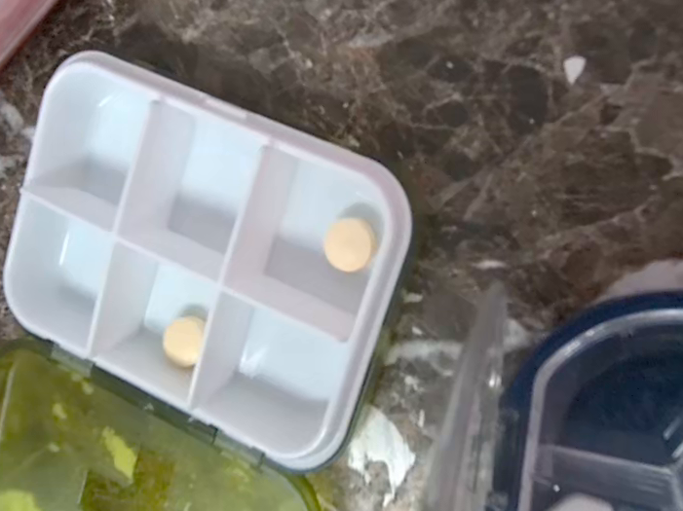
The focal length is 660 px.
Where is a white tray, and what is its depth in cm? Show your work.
Location: (184, 201)
Opposite edges: (22, 192), (379, 333)
Apparent size = √((379 − 22)² + (333 − 192)²) = 384 px
Real size ≈ 8.9 cm
Distance = focal length × real size ÷ apparent size = 660 × 8.9 ÷ 384 = 15.3 cm
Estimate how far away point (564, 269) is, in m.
0.140
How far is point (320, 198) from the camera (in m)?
0.140
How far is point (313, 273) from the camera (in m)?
0.144
